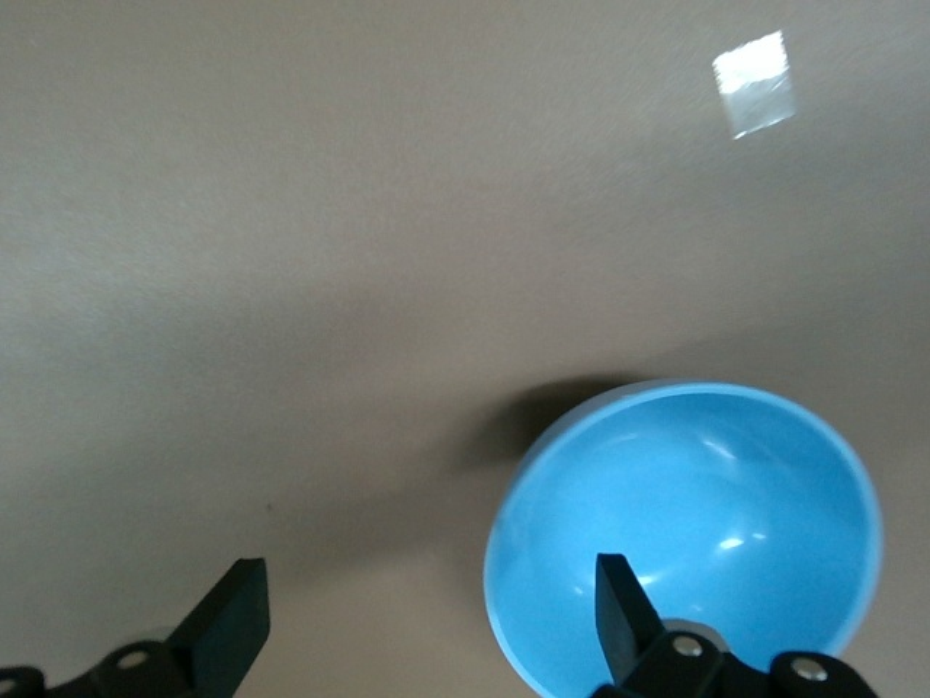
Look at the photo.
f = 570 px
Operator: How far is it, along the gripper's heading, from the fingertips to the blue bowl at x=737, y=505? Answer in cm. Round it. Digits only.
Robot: 6
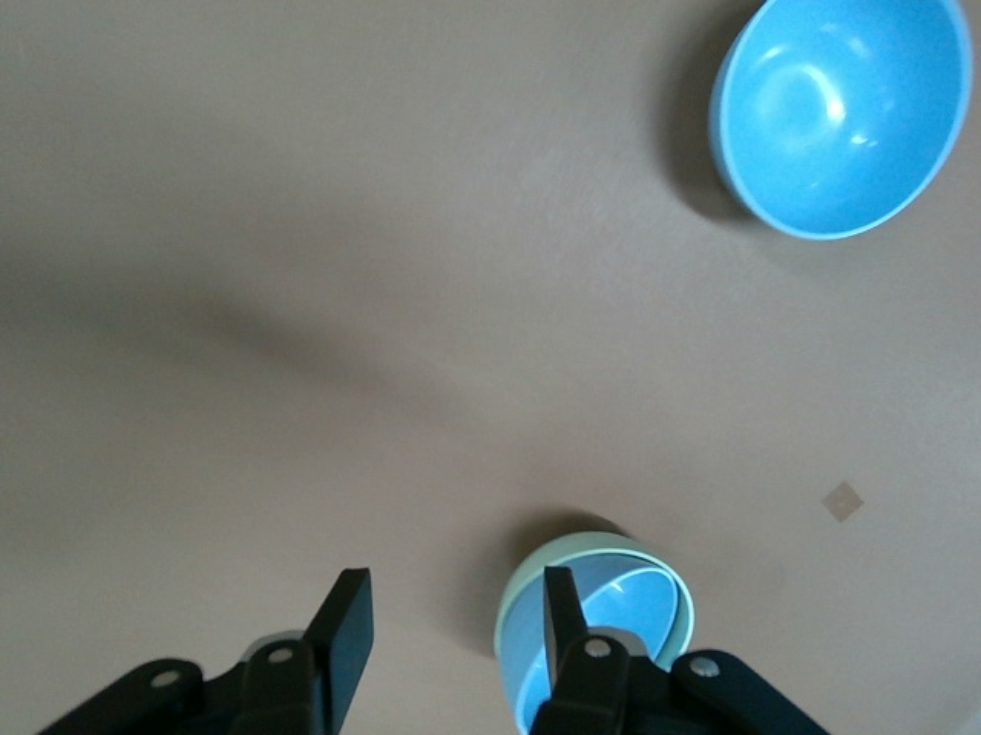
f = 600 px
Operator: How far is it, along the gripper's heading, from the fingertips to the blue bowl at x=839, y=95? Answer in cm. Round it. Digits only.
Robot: 19
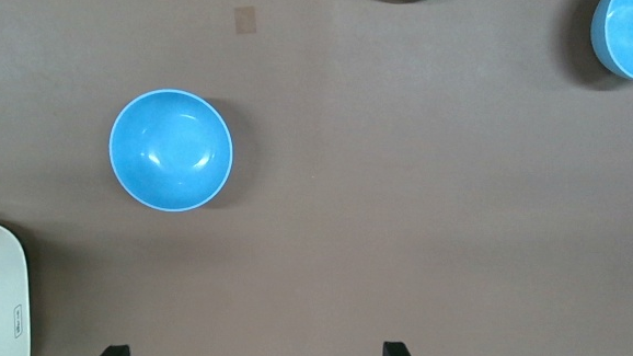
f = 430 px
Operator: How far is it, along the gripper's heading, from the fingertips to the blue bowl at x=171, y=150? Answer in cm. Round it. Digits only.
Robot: 35
